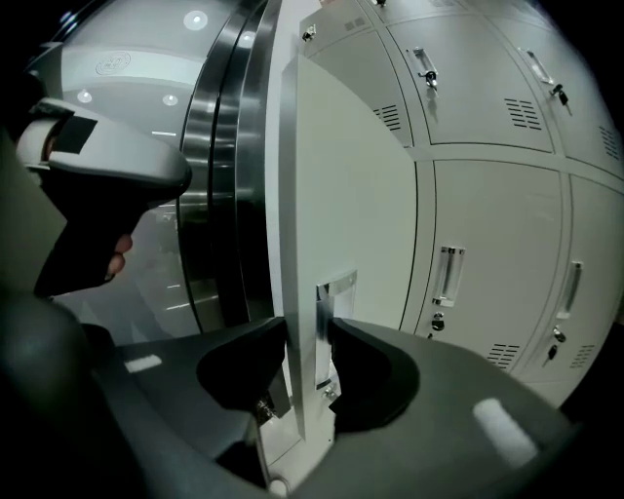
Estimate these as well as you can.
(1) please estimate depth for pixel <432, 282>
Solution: Close to 21.2 cm.
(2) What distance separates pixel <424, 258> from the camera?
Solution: 21.8 cm or so.
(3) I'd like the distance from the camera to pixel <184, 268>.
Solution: Close to 34.9 cm.
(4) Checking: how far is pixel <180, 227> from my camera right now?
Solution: 34.1 cm or so.
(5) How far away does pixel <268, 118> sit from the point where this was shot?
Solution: It's about 30.0 cm away.
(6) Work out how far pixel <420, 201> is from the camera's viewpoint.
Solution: Close to 21.0 cm.
